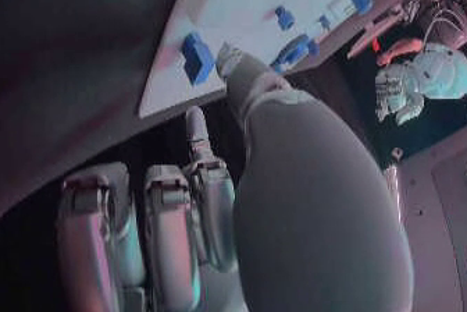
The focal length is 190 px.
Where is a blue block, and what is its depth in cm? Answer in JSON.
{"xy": [200, 63], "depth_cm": 12.0}
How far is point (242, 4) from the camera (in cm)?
10.8
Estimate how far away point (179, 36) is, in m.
0.119
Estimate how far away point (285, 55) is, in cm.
28.4
